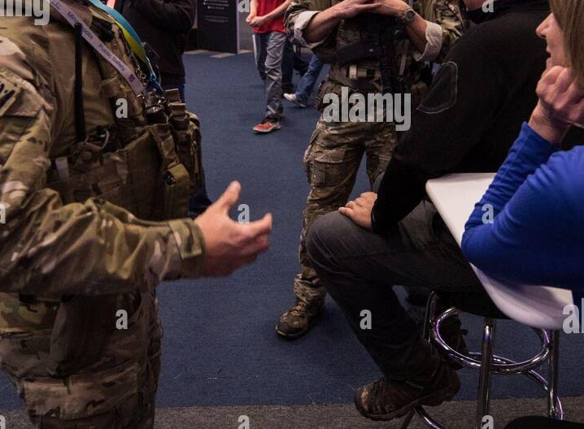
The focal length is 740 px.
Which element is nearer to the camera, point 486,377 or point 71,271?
point 71,271

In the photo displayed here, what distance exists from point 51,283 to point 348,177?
1864 millimetres

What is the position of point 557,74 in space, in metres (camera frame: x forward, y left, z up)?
(1.32, -0.50, 0.26)

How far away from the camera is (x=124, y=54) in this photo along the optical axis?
1.43m

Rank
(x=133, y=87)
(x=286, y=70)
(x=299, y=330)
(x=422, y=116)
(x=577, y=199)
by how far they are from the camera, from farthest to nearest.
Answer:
(x=286, y=70) → (x=299, y=330) → (x=422, y=116) → (x=133, y=87) → (x=577, y=199)

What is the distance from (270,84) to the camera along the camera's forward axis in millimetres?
6098

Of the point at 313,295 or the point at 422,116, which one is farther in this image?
the point at 313,295

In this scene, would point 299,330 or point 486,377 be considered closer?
point 486,377

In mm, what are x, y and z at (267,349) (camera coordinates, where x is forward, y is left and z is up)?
(2892, 89, -513)

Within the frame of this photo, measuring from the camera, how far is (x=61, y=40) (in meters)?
1.21

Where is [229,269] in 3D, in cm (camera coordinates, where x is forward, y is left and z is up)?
(114, 9, -8)

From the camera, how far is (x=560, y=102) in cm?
130

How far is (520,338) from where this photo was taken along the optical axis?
294 cm

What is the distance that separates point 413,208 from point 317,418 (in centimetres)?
88

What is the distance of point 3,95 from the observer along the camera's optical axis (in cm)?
106

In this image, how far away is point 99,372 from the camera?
1.36 meters

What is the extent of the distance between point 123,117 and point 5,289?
37cm

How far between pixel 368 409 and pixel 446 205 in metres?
0.73

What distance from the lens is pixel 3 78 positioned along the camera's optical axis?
3.49ft

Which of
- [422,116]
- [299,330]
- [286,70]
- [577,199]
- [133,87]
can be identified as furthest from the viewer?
[286,70]

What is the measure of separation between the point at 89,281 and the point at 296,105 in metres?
6.09

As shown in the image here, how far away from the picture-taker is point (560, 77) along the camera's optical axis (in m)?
1.30

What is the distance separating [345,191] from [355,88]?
1.34 ft
